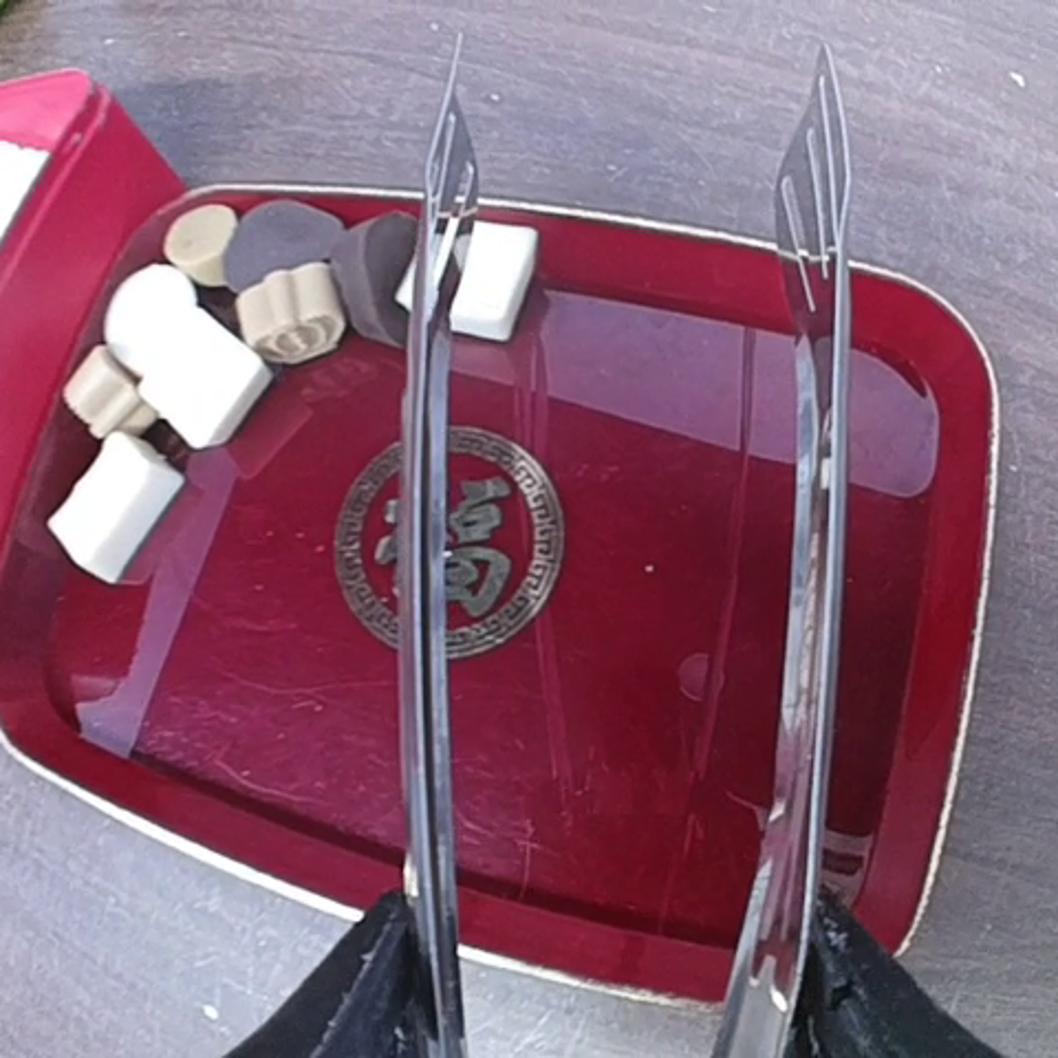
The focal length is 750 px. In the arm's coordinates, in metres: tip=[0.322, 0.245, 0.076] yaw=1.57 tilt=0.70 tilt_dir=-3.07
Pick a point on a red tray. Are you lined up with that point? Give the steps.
Red tray: at (212, 695)
Where the gripper would land if it went straight down: (623, 854)
Offset right in the image ≈ -0.100 m
Offset up in the image ≈ 0.034 m
Image right, in the arm's axes = (cos(yaw), sin(yaw)) = (cos(1.57), sin(1.57)) = (0.001, 1.000)
Image up, in the arm's axes = (-sin(yaw), cos(yaw)) = (-1.000, 0.001)
Move = offset right * image right + offset up * image up = -0.100 * (0.001, 1.000) + 0.034 * (-1.000, 0.001) = (-0.034, -0.100) m
Goal = tip + move = (0.322, 0.245) + (-0.034, -0.100) = (0.288, 0.145) m
Distance to move = sqrt((-0.034)^2 + (-0.100)^2) = 0.106 m
Lined up (within 0.02 m)? 0.106 >= 0.02, so no
